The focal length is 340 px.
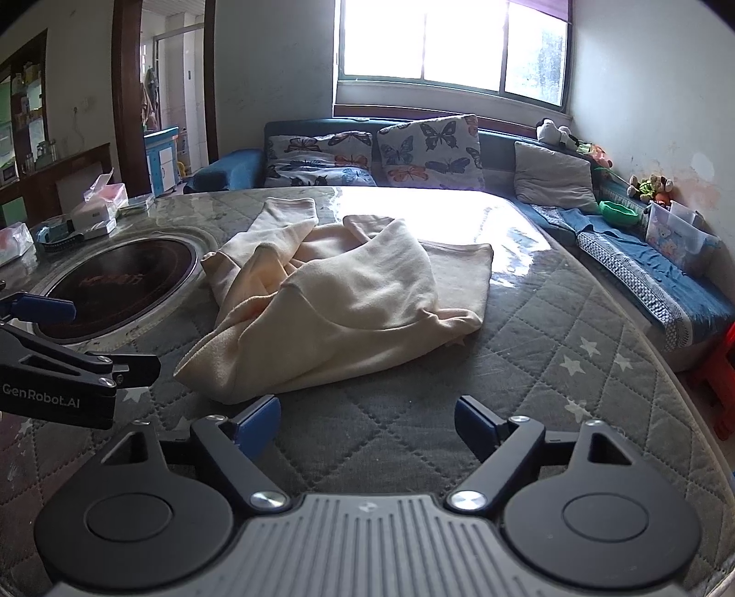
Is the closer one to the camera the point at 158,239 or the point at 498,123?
the point at 158,239

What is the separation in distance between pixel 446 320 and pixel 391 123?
1975mm

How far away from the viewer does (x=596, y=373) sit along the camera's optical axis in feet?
0.746

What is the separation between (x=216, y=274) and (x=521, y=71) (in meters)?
3.266

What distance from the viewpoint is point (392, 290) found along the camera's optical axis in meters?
0.263

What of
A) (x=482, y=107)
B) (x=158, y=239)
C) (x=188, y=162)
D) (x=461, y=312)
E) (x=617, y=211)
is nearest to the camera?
(x=461, y=312)

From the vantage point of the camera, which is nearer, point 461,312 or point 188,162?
point 461,312

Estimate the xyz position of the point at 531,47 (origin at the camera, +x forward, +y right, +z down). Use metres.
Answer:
(2.066, 1.452, -2.428)

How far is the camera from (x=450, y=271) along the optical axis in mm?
336

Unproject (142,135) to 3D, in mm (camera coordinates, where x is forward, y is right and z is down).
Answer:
(1936, -1763, -1423)

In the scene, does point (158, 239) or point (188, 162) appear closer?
point (158, 239)

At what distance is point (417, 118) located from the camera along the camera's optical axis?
219.4cm

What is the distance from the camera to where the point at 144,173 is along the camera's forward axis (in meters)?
2.113

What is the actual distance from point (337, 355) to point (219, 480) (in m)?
0.152

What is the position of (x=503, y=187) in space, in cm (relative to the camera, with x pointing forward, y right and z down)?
(198.2, 87.0, -85.3)

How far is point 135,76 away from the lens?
1.585m

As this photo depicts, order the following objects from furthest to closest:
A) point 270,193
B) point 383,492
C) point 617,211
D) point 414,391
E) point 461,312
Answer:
point 617,211
point 270,193
point 461,312
point 414,391
point 383,492

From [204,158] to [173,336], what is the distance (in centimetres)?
476.8

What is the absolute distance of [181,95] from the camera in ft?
10.170

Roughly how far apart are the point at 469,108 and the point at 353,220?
269.2cm

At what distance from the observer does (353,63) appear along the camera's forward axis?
2.231m

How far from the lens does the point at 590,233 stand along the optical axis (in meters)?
1.463

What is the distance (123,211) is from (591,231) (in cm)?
191.7
